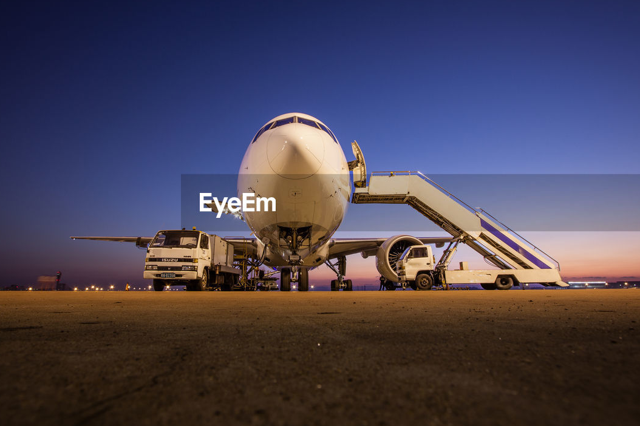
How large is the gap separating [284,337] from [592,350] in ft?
5.36

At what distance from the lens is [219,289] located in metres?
18.1

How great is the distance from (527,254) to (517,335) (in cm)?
1386

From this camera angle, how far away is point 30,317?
3235mm

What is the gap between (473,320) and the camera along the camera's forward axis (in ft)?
10.8

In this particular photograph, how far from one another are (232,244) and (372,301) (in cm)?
1311

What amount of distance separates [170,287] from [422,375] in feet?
131

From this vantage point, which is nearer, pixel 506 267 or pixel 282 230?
pixel 282 230

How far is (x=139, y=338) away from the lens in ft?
7.00

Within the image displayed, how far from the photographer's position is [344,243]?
16.2m

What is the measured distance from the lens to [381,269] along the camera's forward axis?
13.5m

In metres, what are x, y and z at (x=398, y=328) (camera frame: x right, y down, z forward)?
(0.59, 0.88, 2.72)

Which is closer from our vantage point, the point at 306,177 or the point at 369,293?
the point at 306,177

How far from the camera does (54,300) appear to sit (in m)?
6.17

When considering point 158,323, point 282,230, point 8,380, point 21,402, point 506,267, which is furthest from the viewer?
point 506,267

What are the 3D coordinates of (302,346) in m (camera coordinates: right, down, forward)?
(-0.10, 0.73, 1.92)

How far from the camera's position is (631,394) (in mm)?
1148

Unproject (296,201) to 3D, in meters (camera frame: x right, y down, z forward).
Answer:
(-0.60, -0.28, 8.30)

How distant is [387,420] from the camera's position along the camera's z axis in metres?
0.92

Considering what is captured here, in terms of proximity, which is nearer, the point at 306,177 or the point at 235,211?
the point at 306,177

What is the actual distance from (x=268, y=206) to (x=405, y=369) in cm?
732

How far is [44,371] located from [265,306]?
3.85 m

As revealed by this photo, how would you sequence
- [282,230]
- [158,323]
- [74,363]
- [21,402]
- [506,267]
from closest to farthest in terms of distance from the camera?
1. [21,402]
2. [74,363]
3. [158,323]
4. [282,230]
5. [506,267]
